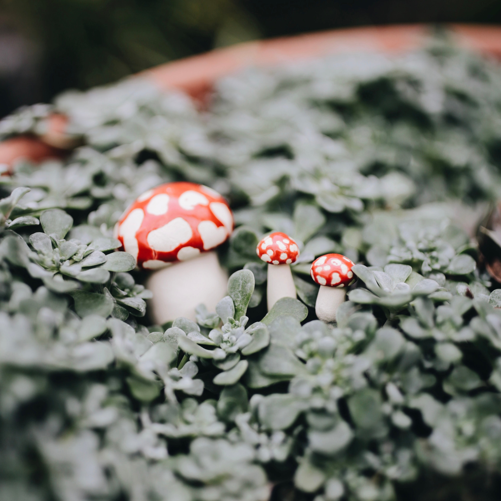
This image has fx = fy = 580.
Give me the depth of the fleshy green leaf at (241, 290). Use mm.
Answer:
145mm
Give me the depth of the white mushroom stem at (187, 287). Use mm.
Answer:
153mm
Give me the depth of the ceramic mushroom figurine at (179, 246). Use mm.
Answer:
147mm
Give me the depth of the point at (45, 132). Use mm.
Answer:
199mm
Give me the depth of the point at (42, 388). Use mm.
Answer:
113mm
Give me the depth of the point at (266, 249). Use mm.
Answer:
144mm
